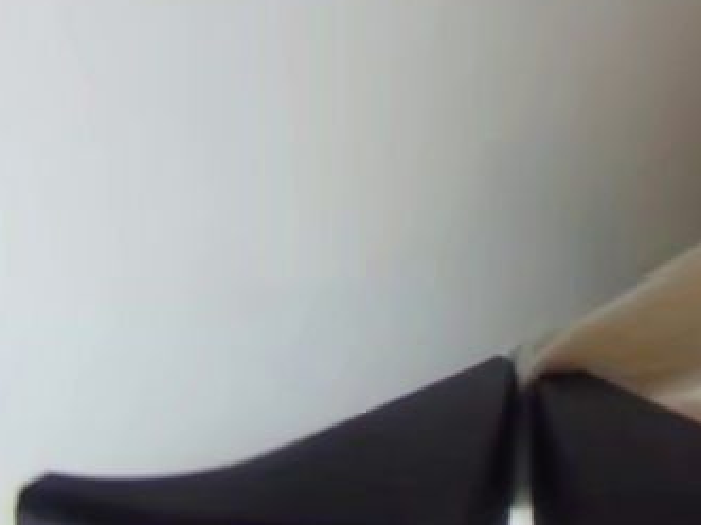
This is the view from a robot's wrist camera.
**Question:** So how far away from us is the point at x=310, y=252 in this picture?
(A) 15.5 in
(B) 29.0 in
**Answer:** (B) 29.0 in

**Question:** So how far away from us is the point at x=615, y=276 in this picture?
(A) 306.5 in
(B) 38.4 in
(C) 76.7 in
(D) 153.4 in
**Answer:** (B) 38.4 in

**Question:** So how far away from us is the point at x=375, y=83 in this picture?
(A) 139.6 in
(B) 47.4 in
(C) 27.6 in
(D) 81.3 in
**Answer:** (C) 27.6 in

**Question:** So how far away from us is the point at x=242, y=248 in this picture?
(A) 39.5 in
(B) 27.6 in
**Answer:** (B) 27.6 in

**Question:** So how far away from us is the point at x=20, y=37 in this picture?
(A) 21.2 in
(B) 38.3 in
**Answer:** (A) 21.2 in

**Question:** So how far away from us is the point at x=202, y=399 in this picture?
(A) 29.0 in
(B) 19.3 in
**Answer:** (A) 29.0 in

